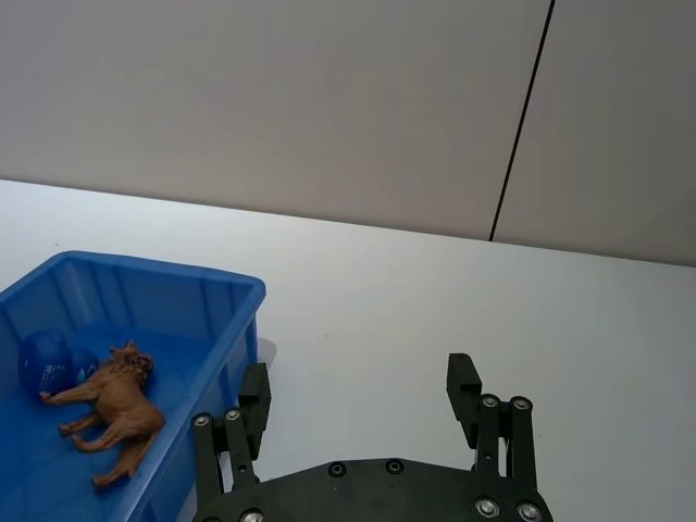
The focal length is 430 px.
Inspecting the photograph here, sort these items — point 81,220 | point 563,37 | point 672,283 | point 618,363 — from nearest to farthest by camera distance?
point 618,363 → point 563,37 → point 672,283 → point 81,220

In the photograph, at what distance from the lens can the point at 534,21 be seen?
0.43 metres

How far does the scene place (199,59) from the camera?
1.649 feet

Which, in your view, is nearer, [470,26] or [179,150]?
[470,26]

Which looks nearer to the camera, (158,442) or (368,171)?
(158,442)

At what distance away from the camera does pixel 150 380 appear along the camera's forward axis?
33.6 cm

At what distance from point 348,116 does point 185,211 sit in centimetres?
24.7

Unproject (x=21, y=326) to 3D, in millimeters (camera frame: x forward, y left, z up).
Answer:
(315, 242, -49)

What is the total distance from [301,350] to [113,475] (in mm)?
166

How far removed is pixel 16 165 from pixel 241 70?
38.0 cm

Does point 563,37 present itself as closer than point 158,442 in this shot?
No

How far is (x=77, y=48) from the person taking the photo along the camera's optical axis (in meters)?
0.52

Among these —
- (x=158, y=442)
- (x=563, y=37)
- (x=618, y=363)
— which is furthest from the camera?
(x=563, y=37)

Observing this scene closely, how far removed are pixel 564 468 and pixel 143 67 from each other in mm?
596

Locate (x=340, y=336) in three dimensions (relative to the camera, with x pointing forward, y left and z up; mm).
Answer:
(396, 5, -69)

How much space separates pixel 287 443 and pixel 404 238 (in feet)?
1.00

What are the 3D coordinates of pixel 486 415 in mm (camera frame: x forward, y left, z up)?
(142, -47, -52)

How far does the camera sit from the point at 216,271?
340mm

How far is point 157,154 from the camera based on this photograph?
1.888ft

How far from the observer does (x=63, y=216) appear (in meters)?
0.54

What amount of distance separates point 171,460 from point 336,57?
43.0 cm

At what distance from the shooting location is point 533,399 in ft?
1.15

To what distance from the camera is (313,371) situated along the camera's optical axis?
1.184ft
